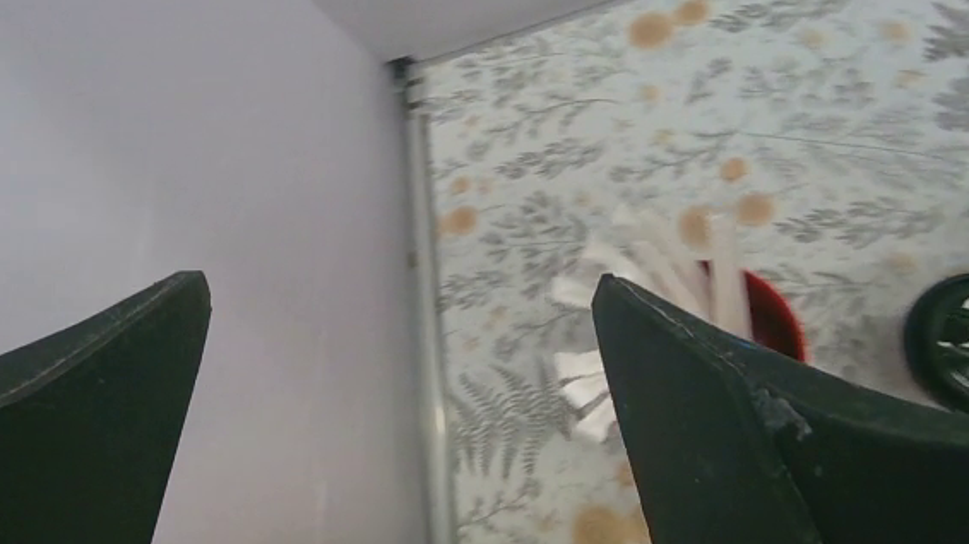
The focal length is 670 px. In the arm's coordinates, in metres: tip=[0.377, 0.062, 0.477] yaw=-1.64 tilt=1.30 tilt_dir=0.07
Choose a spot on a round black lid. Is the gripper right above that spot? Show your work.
Round black lid: at (937, 329)
Spot straight below the gripper: (659, 428)
Gap right in the picture ≈ 0.174 m
Gap up in the picture ≈ 0.042 m
Picture right, in the arm's axes = (cos(yaw), sin(yaw)) = (cos(-1.64), sin(-1.64)) = (-0.069, -0.998)
Picture up, in the arm's axes = (-sin(yaw), cos(yaw)) = (0.998, -0.069)
Move = gap right × picture right + gap up × picture up = 0.174 × (-0.069, -0.998) + 0.042 × (0.998, -0.069) = (0.030, -0.177) m
Goal = tip + move = (0.377, 0.062) + (0.030, -0.177) = (0.407, -0.115) m
Length of the move = √(0.030² + (-0.177)²) = 0.180 m
Lined up (within 0.02 m)? 0.180 ≥ 0.02, so no
